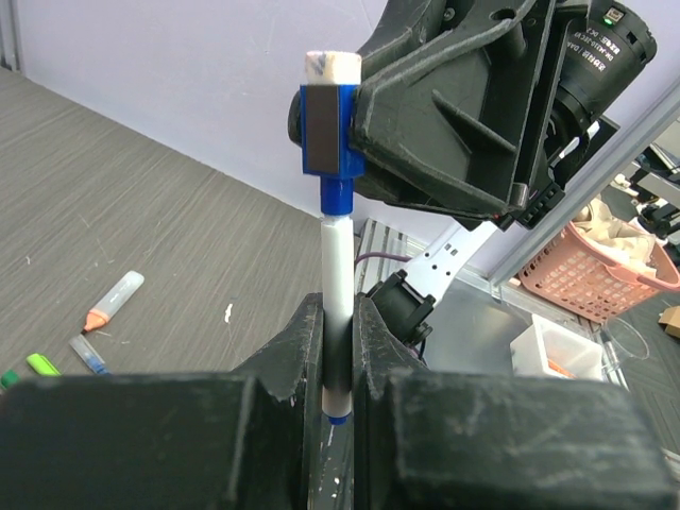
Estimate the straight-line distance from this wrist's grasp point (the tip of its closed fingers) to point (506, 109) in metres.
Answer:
0.095

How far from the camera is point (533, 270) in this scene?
87.8 centimetres

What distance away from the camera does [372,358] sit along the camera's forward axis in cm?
8.9

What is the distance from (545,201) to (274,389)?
0.271m

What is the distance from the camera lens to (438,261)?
1.672 feet

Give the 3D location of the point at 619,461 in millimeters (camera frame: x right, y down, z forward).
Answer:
(21, 15, 31)

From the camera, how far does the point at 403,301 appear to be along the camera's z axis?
50.8 centimetres

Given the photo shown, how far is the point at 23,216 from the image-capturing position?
54.0 cm

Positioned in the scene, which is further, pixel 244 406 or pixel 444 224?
pixel 444 224

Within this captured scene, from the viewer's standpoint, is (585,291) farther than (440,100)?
Yes

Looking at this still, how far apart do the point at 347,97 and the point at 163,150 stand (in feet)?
2.400

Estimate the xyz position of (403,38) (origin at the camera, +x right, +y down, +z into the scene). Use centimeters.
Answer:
(2.2, -7.5, 14.2)

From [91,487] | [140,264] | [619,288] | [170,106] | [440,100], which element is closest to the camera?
[91,487]

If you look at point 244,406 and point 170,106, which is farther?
point 170,106

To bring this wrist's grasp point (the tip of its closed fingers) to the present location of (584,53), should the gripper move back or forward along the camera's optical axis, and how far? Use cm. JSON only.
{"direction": "forward", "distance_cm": 6.8}

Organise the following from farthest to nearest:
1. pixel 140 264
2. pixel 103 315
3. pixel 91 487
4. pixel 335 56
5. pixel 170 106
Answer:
pixel 170 106, pixel 140 264, pixel 103 315, pixel 335 56, pixel 91 487

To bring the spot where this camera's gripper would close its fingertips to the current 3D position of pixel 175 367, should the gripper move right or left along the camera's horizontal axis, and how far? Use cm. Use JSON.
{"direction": "left", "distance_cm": 19.1}

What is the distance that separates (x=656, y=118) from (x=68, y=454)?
30.67 inches

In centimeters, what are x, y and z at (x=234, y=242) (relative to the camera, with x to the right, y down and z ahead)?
(-16.7, -2.2, 66.0)

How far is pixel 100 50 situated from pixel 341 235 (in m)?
0.818

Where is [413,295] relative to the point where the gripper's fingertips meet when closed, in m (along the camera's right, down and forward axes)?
(0.092, 0.031, 0.359)

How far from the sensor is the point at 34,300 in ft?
1.552

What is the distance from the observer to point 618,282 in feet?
2.697

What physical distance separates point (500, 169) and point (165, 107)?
30.18 inches

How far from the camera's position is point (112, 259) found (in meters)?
0.550

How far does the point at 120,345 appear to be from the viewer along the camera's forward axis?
18.84 inches

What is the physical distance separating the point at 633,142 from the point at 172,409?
781 millimetres
